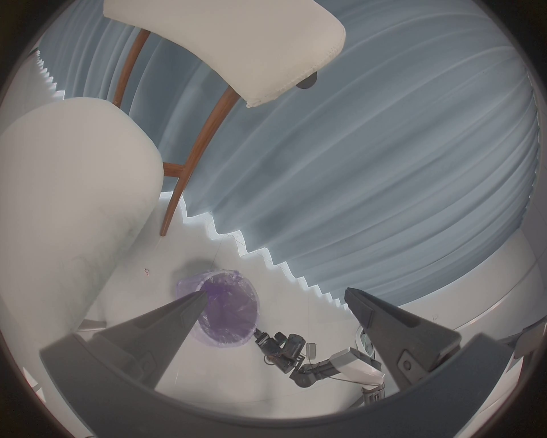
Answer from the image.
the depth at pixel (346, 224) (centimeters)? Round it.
69
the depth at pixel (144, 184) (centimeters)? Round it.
18
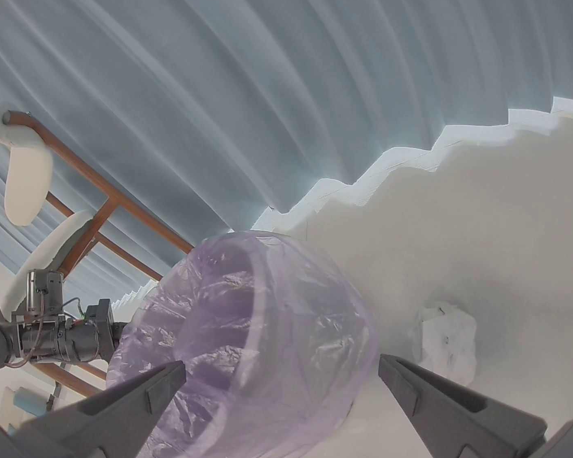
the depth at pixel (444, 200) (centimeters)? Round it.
37
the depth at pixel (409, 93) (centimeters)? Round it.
39
